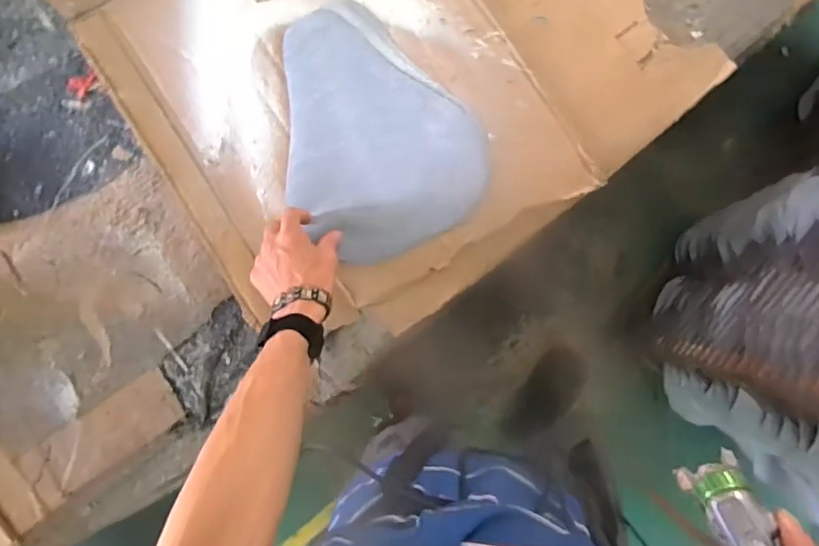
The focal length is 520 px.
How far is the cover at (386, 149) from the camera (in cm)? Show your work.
Edge pixels: (353, 2), (353, 266)
True size ≈ 34.4 cm
Size in the image = 266 − 2 = 264 px
Depth = focal length × true size / size in the image = 520 × 34.4 / 264 = 67.8 cm
